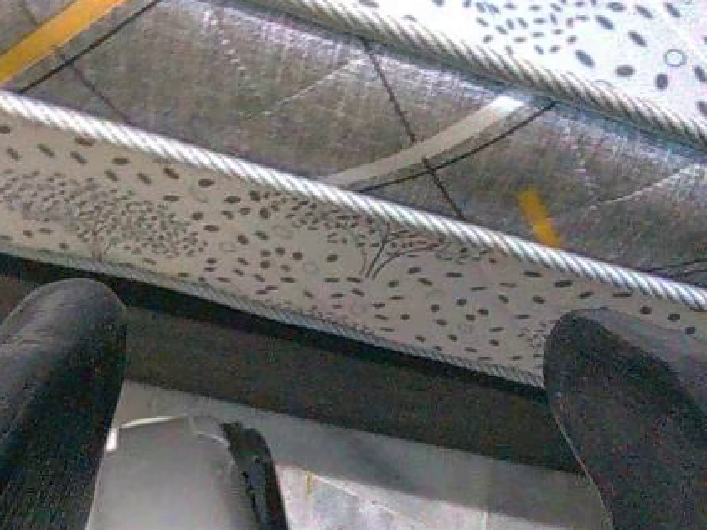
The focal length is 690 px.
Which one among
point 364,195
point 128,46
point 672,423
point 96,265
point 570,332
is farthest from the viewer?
point 96,265

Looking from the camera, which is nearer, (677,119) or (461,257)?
(677,119)

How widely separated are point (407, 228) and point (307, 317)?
5.41 inches

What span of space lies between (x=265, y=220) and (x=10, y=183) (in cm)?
12.3

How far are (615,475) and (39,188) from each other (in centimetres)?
29.5

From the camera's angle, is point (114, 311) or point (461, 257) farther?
point (461, 257)

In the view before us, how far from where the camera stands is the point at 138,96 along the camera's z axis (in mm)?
257

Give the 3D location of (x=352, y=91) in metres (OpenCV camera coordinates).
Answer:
(0.000, -0.064, 0.254)

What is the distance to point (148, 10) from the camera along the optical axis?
9.41 inches

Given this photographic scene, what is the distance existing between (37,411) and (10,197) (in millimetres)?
295

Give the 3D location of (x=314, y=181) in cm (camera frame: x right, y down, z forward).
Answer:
(-1.6, -3.3, 27.9)

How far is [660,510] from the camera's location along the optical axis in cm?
7.8

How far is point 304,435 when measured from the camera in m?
0.606

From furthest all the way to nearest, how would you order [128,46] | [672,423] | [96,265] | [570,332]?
1. [96,265]
2. [128,46]
3. [570,332]
4. [672,423]

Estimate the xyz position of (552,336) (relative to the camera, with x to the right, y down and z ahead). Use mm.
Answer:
(30, 11, 106)

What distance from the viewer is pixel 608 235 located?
0.966 feet

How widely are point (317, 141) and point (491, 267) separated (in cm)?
10.6

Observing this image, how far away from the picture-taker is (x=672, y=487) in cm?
7.6

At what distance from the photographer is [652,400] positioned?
7.9 centimetres

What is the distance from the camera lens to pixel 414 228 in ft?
0.943

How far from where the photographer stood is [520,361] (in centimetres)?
41.5

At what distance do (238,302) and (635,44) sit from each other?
9.53 inches

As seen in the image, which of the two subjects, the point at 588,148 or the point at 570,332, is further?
the point at 588,148
